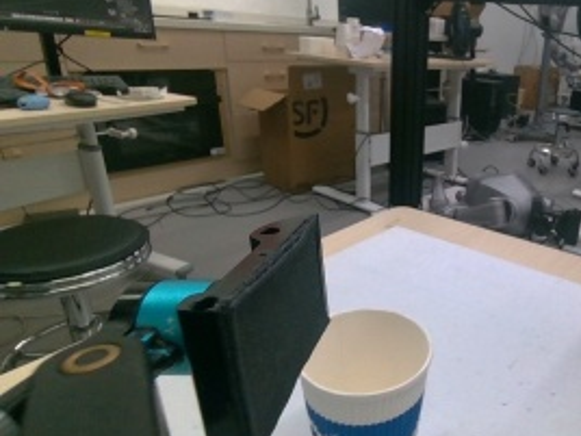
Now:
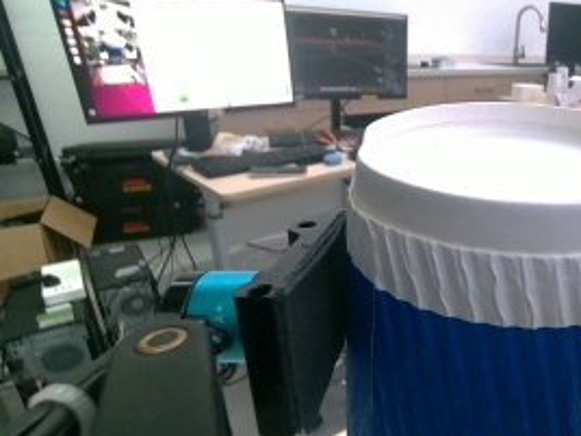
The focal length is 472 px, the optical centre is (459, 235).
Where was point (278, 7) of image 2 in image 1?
out of view
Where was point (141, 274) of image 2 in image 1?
out of view
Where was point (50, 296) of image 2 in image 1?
out of view
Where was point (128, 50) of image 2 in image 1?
out of view
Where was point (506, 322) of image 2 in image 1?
out of view
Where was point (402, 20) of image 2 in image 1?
out of view
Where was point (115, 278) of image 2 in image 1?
out of view
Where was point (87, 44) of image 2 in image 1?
out of view
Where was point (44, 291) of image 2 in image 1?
out of view
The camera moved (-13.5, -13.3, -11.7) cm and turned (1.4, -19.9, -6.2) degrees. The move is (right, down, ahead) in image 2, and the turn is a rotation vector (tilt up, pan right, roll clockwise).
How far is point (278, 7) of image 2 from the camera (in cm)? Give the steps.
In image 1: out of view, so can't triangulate
Depth ≈ 155.8 cm
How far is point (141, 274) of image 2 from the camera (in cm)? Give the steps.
In image 1: out of view, so can't triangulate
Depth ≈ 146.3 cm
